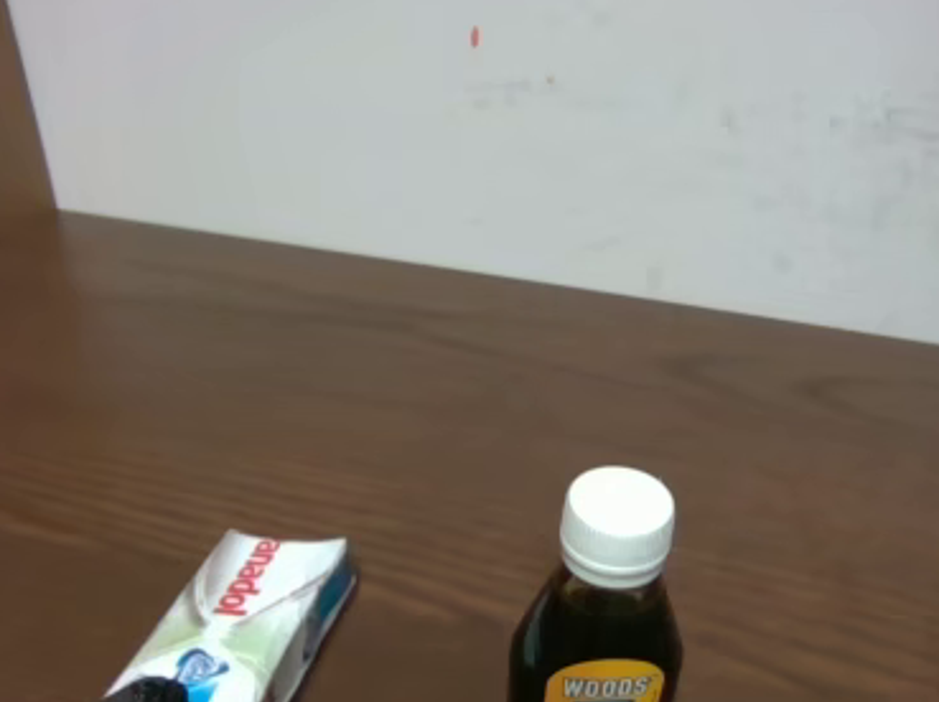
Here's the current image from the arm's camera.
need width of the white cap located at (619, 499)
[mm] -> ~29 millimeters
